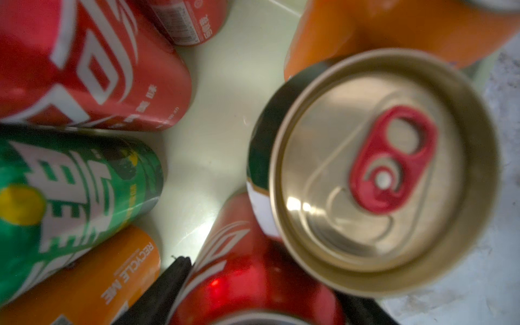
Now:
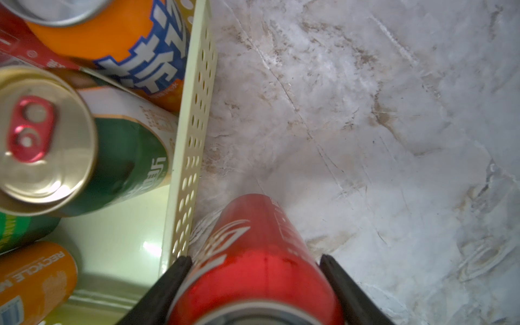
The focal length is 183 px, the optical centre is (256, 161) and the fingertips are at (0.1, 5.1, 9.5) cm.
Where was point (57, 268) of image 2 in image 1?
[150, 264]
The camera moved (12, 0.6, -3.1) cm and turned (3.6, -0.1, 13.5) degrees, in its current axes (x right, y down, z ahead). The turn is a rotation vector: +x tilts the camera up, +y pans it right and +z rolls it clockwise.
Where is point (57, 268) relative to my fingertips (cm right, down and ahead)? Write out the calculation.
Same point in image 1: (150, 264)
Lens distortion: small
Without the rotation = (150, 264) rotated by (-3.6, 0.1, -13.5) degrees = (175, 303)
Disparity in x = 175 - 57 = 118 px
Pixels from centre = 175 - 256 = -81 px
Depth = (focal length × move right - pixels from centre × move ahead) / disparity = (183 × 12 - (-81) × (-3.1)) / 118 = (2196 - 251.1) / 118 = 1944.9 / 118 = 16.5 cm
Right of the camera ≈ -18.0 cm
Down from the camera ≈ 9.0 cm
Offset = (right, down, depth) - fingertips = (-18.0, 9.0, 16.5) - (0.1, 5.1, 9.5) = (-18.1, 3.9, 7.0) cm
If I closed now, would that point be between the fingertips? no
